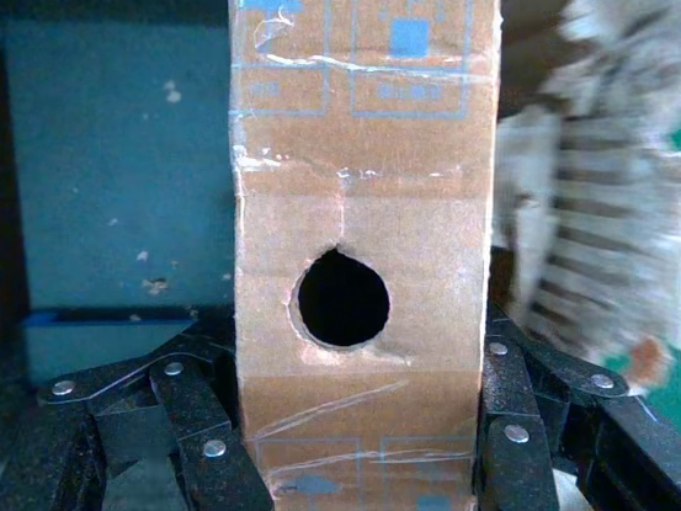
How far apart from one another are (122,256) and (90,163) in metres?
0.055

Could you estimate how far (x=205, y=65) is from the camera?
0.295 m

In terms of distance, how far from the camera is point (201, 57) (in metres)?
0.295

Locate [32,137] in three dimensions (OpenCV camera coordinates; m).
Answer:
(-0.171, -0.066, 0.298)

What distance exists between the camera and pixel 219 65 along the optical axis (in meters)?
0.296

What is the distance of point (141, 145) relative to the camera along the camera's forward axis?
30.2cm

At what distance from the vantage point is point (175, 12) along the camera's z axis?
0.284 meters

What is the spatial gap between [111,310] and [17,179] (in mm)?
90

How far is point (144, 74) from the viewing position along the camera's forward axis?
0.295 m

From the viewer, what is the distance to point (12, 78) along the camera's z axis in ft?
0.958

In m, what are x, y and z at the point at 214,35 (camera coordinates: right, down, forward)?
(-0.068, -0.119, 0.293)

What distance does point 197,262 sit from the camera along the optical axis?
12.46 inches

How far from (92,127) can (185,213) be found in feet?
0.224

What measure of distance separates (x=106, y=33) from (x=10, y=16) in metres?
0.049

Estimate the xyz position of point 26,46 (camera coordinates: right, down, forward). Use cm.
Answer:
(-16.9, -11.3, 29.0)

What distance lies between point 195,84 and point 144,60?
29 millimetres

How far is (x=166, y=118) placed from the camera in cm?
30.0
